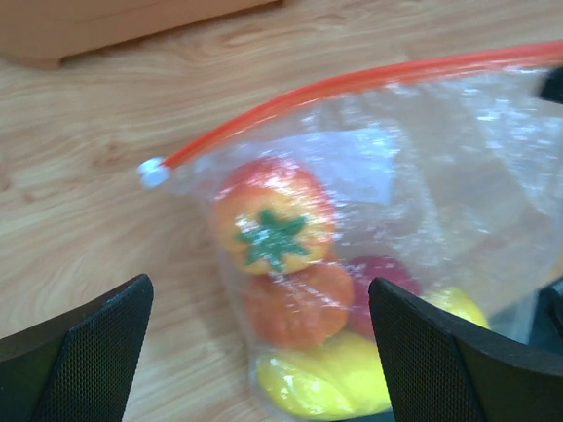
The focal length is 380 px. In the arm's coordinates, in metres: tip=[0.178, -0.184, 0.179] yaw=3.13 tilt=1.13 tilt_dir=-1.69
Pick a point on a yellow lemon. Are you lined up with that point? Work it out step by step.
Yellow lemon: at (332, 380)
Where the gripper would land if lowered straight down: (212, 313)
Offset right in the image: about 0.083 m
Offset up in the image: about -0.049 m
Image right, in the arm's axes = (cos(yaw), sin(yaw)) = (cos(3.13), sin(3.13)) = (-1.000, 0.012)
Image up, in the arm's axes = (-sin(yaw), cos(yaw)) = (-0.012, -1.000)
Move = offset right * image right + offset up * image up = 0.083 * (-1.000, 0.012) + (-0.049) * (-0.012, -1.000) = (-0.082, 0.050) m
New position = tip + move = (0.178, -0.184) + (-0.082, 0.050) = (0.096, -0.134) m
Distance to move = sqrt((-0.082)^2 + 0.050^2) = 0.096 m
Lined up (within 0.02 m)? 0.096 >= 0.02, so no
